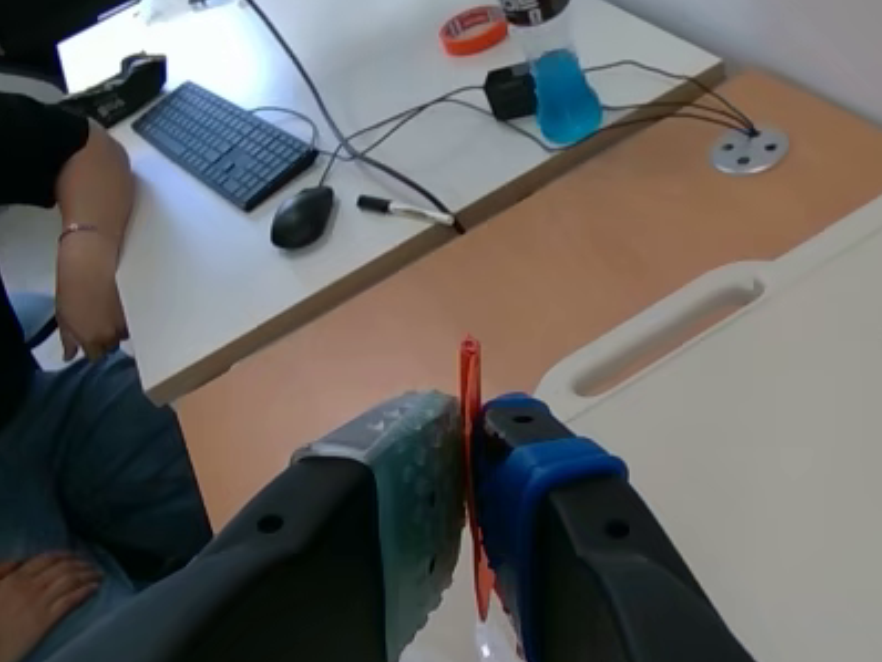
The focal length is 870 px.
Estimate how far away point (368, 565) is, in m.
0.10
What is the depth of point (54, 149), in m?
1.04
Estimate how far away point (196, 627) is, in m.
0.07
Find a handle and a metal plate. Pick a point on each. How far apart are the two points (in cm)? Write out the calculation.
Handle: at (597, 368), depth: about 41.3 cm
Metal plate: at (741, 156), depth: about 83.7 cm
Difference across the image: about 27.6 cm
Depth difference = 83.7 - 41.3 = 42.4 cm
Straight-line distance = sqrt(difference across the image^2 + depth difference^2) = sqrt(27.6^2 + 42.4^2) = 50.6 cm
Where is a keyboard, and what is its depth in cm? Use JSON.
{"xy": [222, 145], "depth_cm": 111.8}
